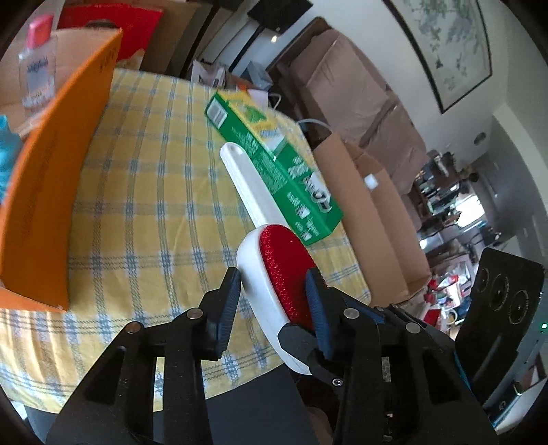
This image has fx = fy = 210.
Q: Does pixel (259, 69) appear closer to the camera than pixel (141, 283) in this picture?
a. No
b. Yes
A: a
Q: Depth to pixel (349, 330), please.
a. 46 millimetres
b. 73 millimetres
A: b
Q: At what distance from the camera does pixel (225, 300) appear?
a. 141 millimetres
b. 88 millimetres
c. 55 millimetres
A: b
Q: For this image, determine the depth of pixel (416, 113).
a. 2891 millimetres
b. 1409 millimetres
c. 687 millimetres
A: b
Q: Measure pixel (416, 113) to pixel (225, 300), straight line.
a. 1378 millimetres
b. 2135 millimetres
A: b
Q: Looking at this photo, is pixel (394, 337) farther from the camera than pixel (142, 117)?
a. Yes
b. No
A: b
